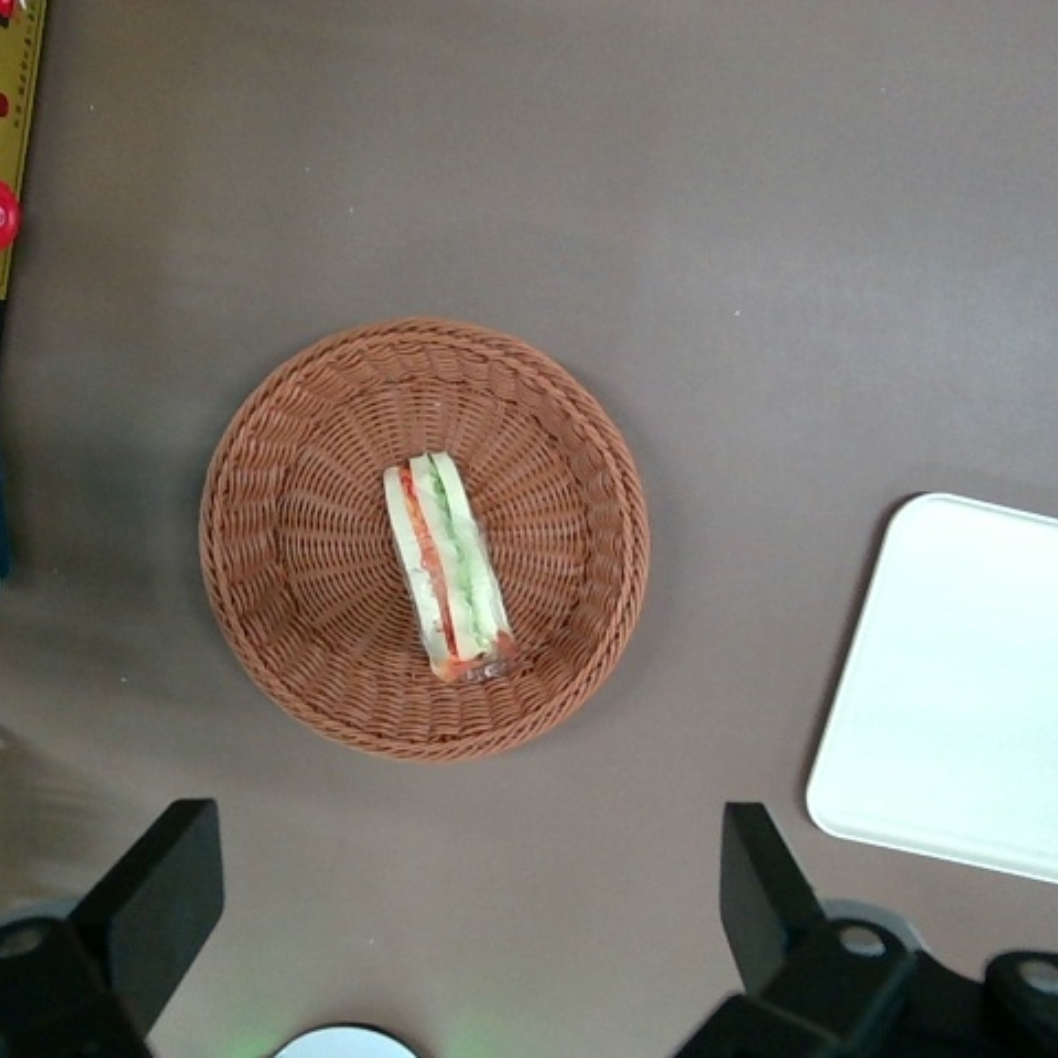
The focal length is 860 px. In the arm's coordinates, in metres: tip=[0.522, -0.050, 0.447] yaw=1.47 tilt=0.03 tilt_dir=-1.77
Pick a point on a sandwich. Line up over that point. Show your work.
Sandwich: pixel (459, 607)
Where the gripper would land: (542, 514)
Error right in the picture: about -0.049 m
Error up in the picture: about -0.046 m
Picture right, in the arm's axes = (cos(yaw), sin(yaw)) = (cos(1.47), sin(1.47)) = (0.101, 0.995)
Picture up, in the arm's axes = (-sin(yaw), cos(yaw)) = (-0.995, 0.101)
Move = error right * picture right + error up * picture up = -0.049 * (0.101, 0.995) + (-0.046) * (-0.995, 0.101) = (0.041, -0.053) m
Target = tip + move = (0.522, -0.050) + (0.041, -0.053) = (0.563, -0.103) m
Length of the move = sqrt(0.041^2 + (-0.053)^2) = 0.067 m
Lined up already (within 0.02 m)? 0.067 >= 0.02, so no
